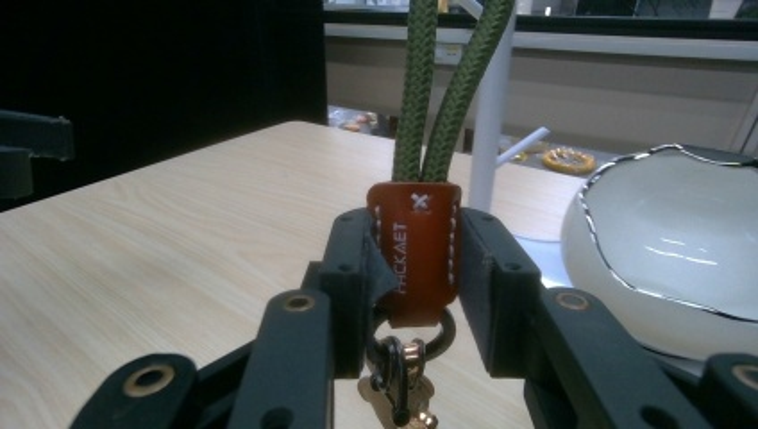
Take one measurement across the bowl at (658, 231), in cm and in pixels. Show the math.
Physical span: about 12.9 cm
Opposite edges: (659, 147), (659, 351)
Apparent span = 351 - 147 = 204 px
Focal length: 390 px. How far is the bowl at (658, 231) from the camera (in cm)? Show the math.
Distance = focal length * physical span / apparent span = 390 * 12.9 / 204 = 24.7 cm
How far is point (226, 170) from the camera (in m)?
0.528
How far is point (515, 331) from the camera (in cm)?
7.4
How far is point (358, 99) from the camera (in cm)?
203.2
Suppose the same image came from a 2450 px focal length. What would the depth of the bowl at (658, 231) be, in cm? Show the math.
Distance = focal length * physical span / apparent span = 2450 * 12.9 / 204 = 154.9 cm
